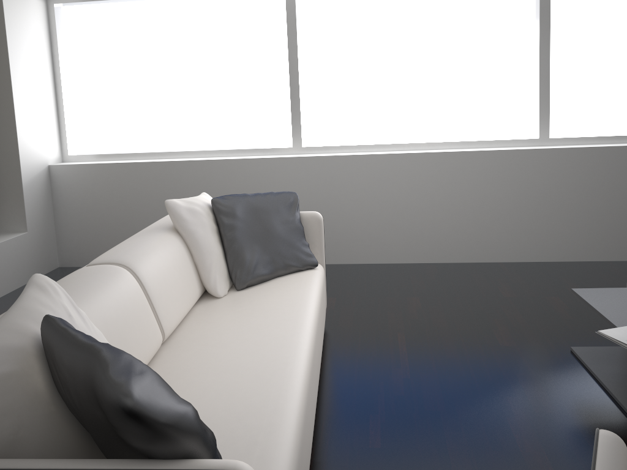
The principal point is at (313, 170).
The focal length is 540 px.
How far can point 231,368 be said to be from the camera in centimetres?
183

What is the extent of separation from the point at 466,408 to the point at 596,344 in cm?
96

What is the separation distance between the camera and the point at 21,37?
4.17 metres

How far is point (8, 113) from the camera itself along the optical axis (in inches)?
160

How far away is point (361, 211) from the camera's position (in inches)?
166

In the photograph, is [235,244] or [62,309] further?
[235,244]

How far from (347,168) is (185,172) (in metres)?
1.30

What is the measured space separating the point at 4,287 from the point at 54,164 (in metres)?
1.06

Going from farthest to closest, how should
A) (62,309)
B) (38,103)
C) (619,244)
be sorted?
1. (38,103)
2. (619,244)
3. (62,309)

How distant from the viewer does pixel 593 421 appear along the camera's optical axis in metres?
2.07

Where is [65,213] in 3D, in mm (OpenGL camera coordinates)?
(-2067, -359, -4500)

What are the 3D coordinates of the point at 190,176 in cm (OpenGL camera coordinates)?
(-99, -5, -434)

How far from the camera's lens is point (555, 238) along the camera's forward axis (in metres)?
4.09

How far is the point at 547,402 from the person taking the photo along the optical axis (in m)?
2.22

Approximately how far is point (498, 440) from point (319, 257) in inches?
53.4

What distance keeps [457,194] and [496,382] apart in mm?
1920

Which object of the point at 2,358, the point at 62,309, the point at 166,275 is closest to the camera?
the point at 2,358

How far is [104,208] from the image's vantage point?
4.46 m

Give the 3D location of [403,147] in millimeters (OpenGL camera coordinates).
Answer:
(727, 181, -4338)

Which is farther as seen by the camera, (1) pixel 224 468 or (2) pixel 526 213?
(2) pixel 526 213

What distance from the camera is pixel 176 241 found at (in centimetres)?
250

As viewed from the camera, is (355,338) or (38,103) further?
(38,103)

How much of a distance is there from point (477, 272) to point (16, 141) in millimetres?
3588
